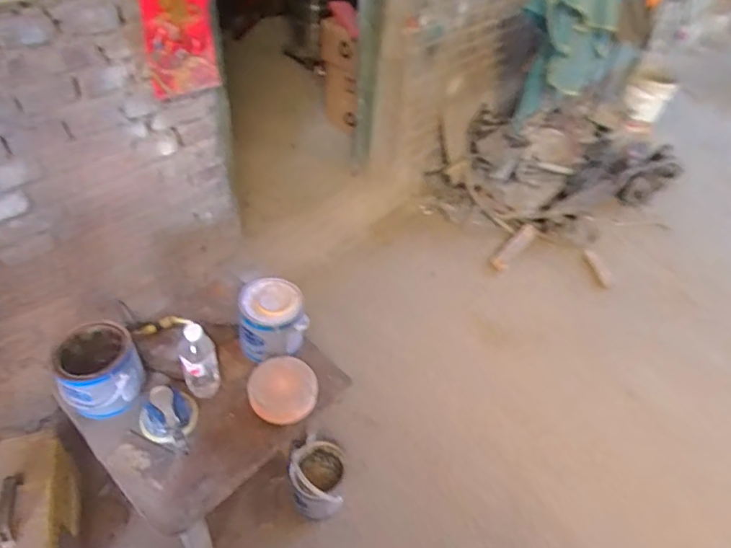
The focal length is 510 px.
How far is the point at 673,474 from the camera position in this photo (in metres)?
1.653

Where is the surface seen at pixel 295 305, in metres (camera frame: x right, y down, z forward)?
(-0.172, 0.077, 1.242)

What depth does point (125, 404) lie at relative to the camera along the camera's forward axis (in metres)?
1.124

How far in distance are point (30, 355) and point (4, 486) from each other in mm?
372

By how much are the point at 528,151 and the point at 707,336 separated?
3.920ft

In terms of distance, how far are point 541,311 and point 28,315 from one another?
1802 mm

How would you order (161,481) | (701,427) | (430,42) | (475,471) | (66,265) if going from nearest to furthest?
(161,481)
(66,265)
(475,471)
(701,427)
(430,42)

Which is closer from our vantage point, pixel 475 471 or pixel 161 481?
pixel 161 481

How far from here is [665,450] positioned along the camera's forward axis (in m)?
1.712

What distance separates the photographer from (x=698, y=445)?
5.665 ft

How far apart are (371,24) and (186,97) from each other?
41.05 inches

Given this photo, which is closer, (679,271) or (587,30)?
(587,30)

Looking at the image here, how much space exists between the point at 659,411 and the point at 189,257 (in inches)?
67.62

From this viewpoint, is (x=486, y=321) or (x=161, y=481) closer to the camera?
(x=161, y=481)

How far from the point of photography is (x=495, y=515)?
1489 mm

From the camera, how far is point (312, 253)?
6.857 feet

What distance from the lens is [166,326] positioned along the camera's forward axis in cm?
131.3

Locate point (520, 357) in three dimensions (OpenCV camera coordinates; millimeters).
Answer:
(591, 318, 1940)

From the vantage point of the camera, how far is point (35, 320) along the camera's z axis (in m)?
1.385

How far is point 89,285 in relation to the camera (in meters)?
1.433

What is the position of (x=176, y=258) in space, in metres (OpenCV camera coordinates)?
(-0.598, -0.049, 1.603)

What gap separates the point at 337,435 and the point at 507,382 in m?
0.670

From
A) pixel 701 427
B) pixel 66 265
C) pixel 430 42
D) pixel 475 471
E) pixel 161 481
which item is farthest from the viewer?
pixel 430 42
